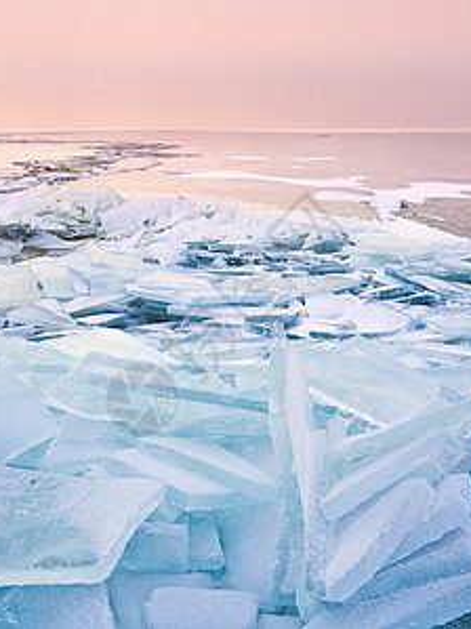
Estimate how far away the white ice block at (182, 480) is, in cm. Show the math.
Opposite edges: (114, 454), (228, 507)
Actual size ~ 26.0 cm
Size in the image = sqrt((228 - 114)**2 + (507 - 454)**2) = 126 px
Focal length ~ 600 px
Distance from the camera = focal length * actual size / size in the image = 600 * 26.0 / 126 = 123.8 cm
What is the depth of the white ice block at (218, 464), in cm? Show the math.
Opposite edges: (150, 437), (276, 492)
Actual size ~ 30.4 cm
Size in the image = sqrt((276 - 150)**2 + (492 - 437)**2) = 137 px
Distance from the camera = focal length * actual size / size in the image = 600 * 30.4 / 137 = 133.1 cm
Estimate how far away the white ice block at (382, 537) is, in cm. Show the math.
Opposite edges: (423, 479), (324, 598)
Actual size ~ 26.8 cm
Size in the image = sqrt((423 - 324)**2 + (598 - 479)**2) = 155 px
Distance from the camera = focal length * actual size / size in the image = 600 * 26.8 / 155 = 103.7 cm
